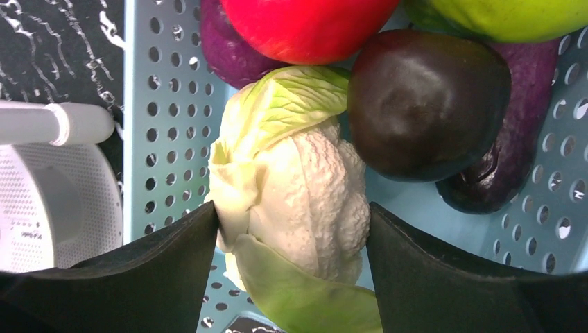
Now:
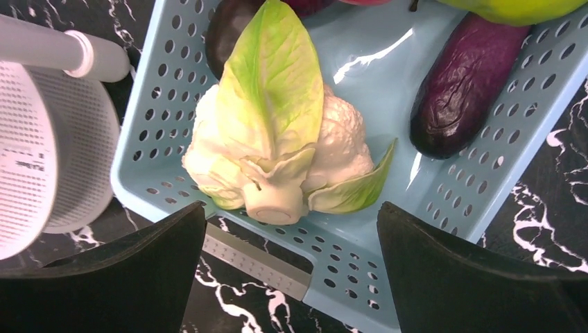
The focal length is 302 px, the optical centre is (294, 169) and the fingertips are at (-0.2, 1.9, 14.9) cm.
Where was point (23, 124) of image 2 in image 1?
[21, 198]
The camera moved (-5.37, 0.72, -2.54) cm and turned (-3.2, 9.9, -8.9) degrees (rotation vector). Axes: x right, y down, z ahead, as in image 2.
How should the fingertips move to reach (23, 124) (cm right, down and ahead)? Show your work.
Same point in image 1: (21, 198)
Lens distortion: small
Corrected for the turn = (21, 198) rotated by (3.2, -9.9, 8.9) degrees = (-93, 129)
Disparity in x = -93 − 23 = -116 px
Pixels from centre = -93 − 294 = -387 px
Depth = (focal length × move right − pixels from centre × move ahead) ÷ disparity = (302 × (-5.37) − (-387) × (-2.54)) ÷ (-116) = (-1621.74 − 982.98) ÷ (-116) = -2604.72 ÷ (-116) = 22.5 cm
Right of the camera ≈ -20.5 cm
Down from the camera ≈ -3.4 cm
Offset = (right, down, depth) − fingertips = (-20.5, -3.4, 22.5) − (-0.2, 1.9, 14.9) = (-20.3, -5.3, 7.6) cm
Would closing now pinch that exact spot? no
